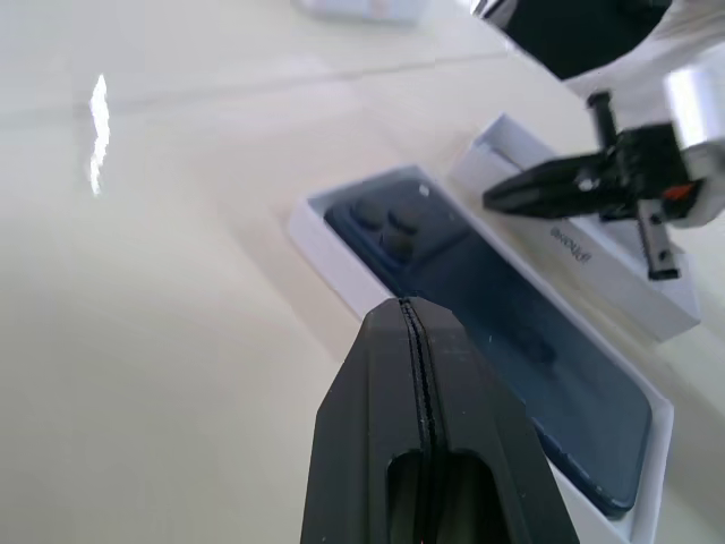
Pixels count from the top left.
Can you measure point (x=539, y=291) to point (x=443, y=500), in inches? Close to 6.9 in.
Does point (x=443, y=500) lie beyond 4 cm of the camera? Yes.
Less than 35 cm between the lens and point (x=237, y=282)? Yes.
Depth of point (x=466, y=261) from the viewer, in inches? It's roughly 8.2 in from the lens.
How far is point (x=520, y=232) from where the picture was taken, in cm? Somewhere near 29.5 cm.
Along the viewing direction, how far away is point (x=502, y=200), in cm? About 28.6 cm from the camera.
